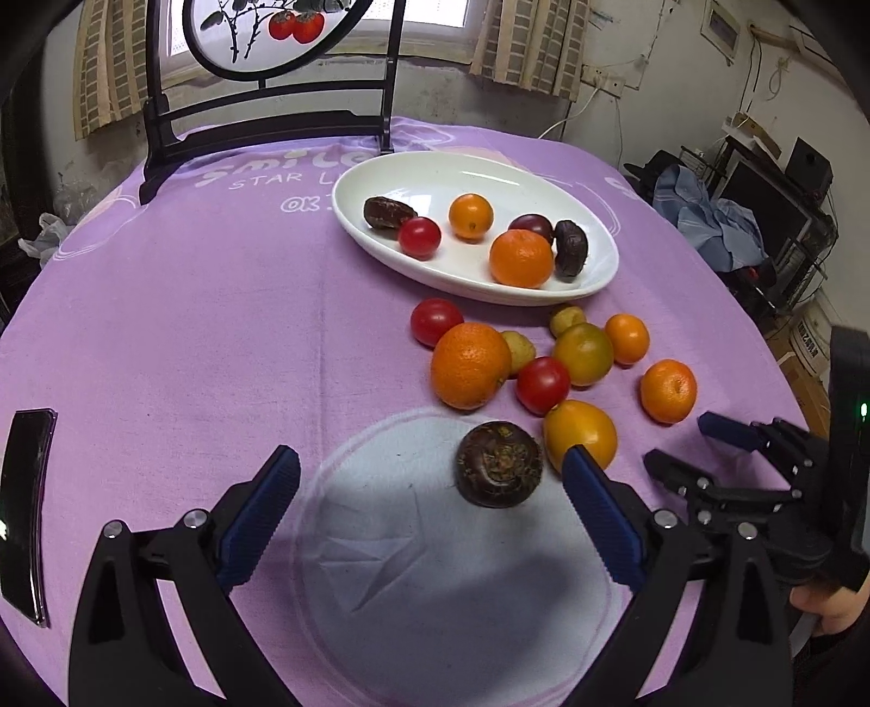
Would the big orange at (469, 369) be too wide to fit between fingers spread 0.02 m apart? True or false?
true
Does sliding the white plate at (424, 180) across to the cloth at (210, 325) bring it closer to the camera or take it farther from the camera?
closer
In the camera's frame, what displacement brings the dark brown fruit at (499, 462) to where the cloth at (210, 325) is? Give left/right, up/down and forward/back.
left by 0.174 m, up by 0.067 m, forward by 0.044 m
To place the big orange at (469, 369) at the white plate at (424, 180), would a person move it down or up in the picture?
up
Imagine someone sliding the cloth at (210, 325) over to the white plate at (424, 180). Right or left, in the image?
right
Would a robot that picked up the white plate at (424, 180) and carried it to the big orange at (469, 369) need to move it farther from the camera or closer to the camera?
closer
